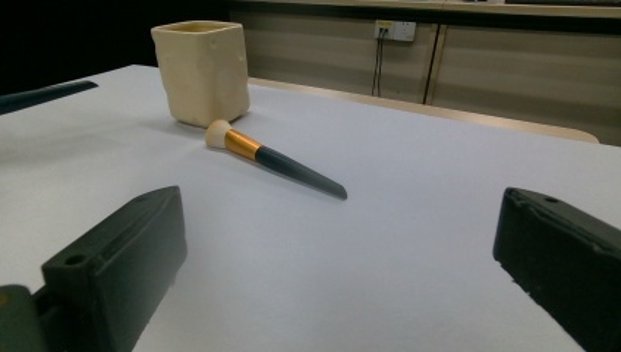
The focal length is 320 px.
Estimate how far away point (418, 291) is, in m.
0.186
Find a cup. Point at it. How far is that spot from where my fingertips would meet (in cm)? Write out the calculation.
Where the fingertips would meet: pixel (335, 194), depth ≈ 11.2 cm
Cup: pixel (199, 46), depth ≈ 32.2 cm
Forward = object depth − fingertip depth = 32.2 − 11.2 = 21.0 cm
Right of the fingertips ≈ -12.1 cm
Down from the fingertips ≈ -13.8 cm
Distance = √(forward² + right² + down²) = √(21.0² + (-12.1)² + (-13.8)²) = 27.9 cm
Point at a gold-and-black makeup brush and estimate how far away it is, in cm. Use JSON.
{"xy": [223, 137], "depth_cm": 32.6}
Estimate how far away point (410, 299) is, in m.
0.181
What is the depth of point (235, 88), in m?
0.378
